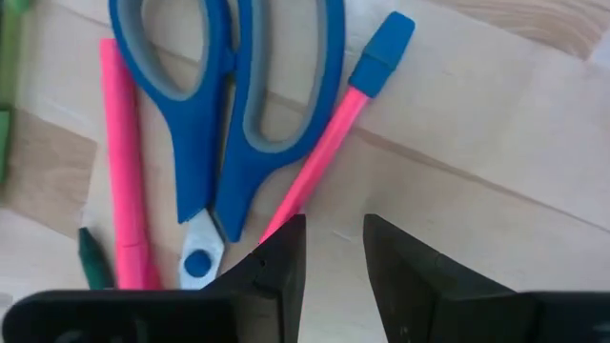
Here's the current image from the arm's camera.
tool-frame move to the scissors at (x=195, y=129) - left: 5 cm; up: 3 cm; forward: 1 cm
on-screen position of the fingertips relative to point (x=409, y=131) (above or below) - below
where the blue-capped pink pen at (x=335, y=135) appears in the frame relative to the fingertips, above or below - above
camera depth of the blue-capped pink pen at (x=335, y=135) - 10 cm
